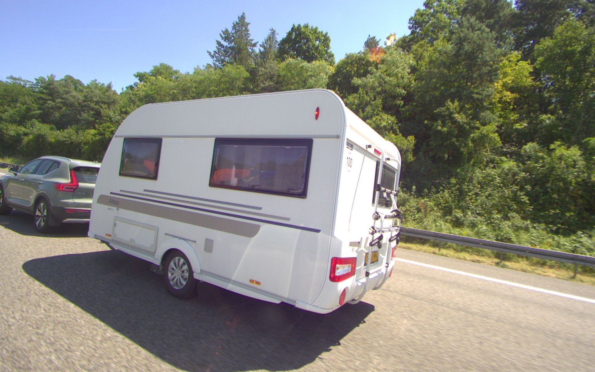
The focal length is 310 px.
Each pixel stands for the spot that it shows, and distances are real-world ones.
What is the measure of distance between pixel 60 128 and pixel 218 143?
53.9 m

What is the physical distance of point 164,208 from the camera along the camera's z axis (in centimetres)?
405

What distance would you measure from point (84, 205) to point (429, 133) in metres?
6.04

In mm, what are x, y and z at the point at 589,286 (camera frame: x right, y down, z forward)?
(8230, 2503, 8663)

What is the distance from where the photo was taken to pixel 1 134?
170ft

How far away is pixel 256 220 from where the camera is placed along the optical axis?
328 centimetres

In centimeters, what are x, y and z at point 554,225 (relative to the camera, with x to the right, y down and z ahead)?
(1109, 129, 1325)

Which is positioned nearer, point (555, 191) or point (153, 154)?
point (153, 154)

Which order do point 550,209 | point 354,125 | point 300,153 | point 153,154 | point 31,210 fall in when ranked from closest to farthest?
1. point 354,125
2. point 300,153
3. point 153,154
4. point 31,210
5. point 550,209

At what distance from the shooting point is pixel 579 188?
13032 mm

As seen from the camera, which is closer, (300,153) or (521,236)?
(300,153)

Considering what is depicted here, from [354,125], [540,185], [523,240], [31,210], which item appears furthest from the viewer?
[540,185]

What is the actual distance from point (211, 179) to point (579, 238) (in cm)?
1498

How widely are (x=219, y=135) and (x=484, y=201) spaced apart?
15.0 metres

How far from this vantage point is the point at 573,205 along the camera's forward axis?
1305 cm

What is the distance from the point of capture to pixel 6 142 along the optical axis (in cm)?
5004

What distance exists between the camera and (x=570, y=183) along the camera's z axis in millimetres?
13396

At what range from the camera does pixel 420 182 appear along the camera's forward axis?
247cm

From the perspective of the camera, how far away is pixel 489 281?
7525 mm

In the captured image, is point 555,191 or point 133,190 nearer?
point 133,190

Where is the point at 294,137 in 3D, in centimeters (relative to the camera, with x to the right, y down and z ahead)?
(-4, -56, 310)

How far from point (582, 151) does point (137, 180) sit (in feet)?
60.7

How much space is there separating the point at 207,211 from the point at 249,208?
0.66 metres
